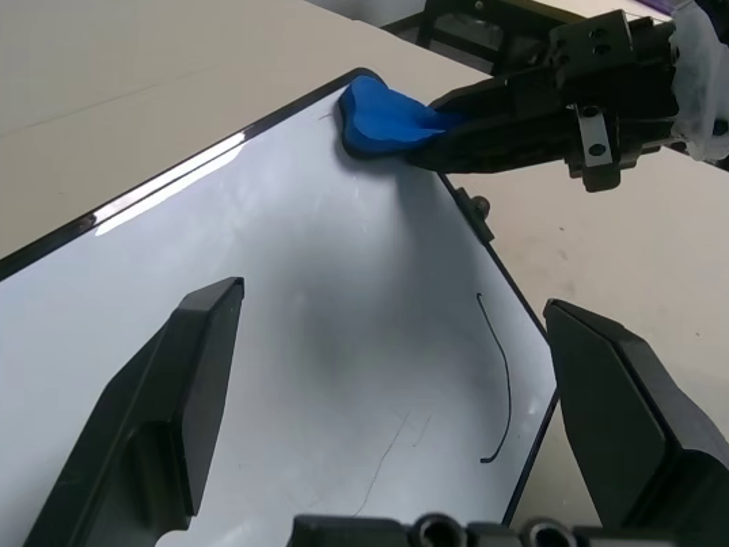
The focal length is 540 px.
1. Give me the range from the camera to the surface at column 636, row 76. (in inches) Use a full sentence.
From where the picture was taken, the surface at column 636, row 76 is about 8.3 inches away.
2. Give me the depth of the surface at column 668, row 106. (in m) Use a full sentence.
Along the camera's viewing axis, the surface at column 668, row 106 is 0.210 meters out.
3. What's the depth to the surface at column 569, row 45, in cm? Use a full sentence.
From the lens, the surface at column 569, row 45 is about 22.6 centimeters away.
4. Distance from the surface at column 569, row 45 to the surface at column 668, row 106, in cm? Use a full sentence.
A straight line from the surface at column 668, row 106 to the surface at column 569, row 45 would be 4.7 centimeters long.
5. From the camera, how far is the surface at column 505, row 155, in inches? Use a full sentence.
The surface at column 505, row 155 lies at roughly 10.0 inches from the camera.
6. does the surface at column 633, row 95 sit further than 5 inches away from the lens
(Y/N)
Y
